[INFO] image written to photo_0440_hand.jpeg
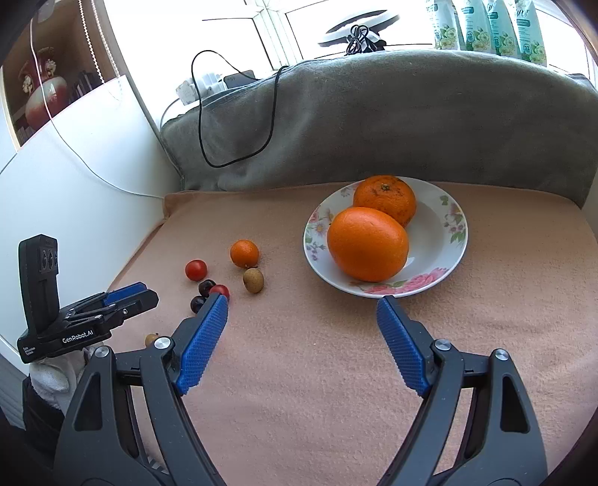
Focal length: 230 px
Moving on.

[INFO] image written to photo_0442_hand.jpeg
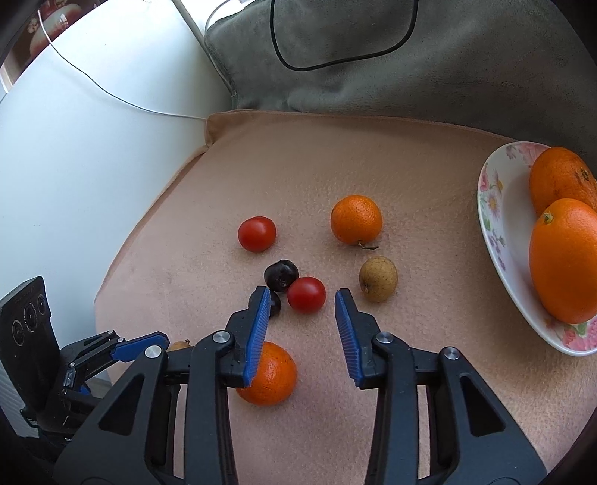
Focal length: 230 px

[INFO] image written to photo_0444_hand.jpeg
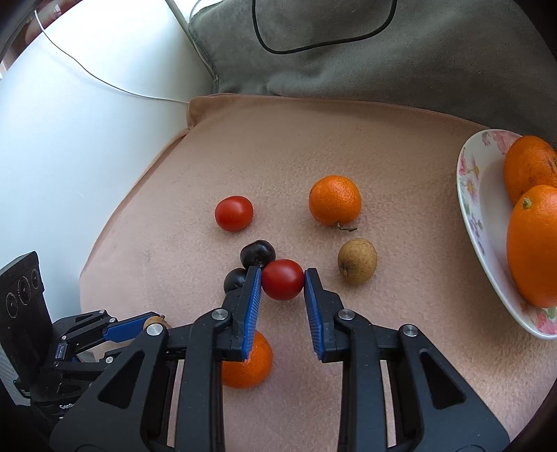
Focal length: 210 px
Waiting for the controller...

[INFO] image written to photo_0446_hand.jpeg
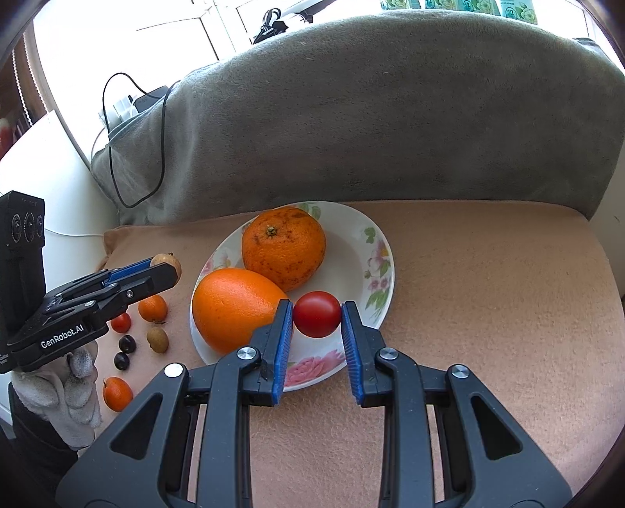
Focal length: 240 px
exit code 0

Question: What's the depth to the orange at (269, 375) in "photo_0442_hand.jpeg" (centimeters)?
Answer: approximately 10.6 cm

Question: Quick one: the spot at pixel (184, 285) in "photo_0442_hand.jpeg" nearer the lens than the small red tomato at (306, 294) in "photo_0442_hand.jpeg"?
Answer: no

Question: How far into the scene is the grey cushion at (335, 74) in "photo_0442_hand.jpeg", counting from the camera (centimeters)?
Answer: approximately 21.5 cm

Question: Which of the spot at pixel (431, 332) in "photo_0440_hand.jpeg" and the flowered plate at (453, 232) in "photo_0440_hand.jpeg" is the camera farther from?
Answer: the flowered plate at (453, 232) in "photo_0440_hand.jpeg"

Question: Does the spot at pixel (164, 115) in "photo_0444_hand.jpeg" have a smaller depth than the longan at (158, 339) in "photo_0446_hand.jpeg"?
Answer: no

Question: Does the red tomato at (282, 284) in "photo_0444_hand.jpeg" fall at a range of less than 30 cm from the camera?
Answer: yes

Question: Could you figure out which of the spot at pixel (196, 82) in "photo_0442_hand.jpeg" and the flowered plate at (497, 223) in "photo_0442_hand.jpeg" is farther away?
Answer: the spot at pixel (196, 82) in "photo_0442_hand.jpeg"

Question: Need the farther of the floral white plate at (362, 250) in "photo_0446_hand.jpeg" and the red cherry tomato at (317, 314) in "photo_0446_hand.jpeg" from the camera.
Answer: the floral white plate

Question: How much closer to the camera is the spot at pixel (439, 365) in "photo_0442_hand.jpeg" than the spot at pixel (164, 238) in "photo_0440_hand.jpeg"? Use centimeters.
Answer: 37.6 cm

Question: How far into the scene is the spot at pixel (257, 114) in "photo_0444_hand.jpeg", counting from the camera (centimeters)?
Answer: approximately 28.9 cm

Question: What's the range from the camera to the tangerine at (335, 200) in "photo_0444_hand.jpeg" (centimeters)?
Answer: approximately 13.2 cm

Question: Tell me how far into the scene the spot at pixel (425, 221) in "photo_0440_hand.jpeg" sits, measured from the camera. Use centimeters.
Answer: approximately 23.7 cm

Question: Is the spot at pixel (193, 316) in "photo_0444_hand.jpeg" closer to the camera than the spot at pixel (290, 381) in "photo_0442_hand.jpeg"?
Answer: no

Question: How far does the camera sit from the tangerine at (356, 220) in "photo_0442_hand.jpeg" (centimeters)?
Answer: approximately 14.6 cm

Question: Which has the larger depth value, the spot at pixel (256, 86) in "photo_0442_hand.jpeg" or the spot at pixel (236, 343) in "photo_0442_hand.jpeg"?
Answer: the spot at pixel (256, 86) in "photo_0442_hand.jpeg"

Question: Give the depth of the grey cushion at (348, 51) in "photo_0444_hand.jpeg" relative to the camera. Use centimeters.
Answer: approximately 16.2 cm

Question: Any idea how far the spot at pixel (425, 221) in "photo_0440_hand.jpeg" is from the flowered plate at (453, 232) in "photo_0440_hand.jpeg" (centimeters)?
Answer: approximately 4.4 cm

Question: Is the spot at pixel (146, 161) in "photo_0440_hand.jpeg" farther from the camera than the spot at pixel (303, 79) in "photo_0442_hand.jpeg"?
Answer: yes

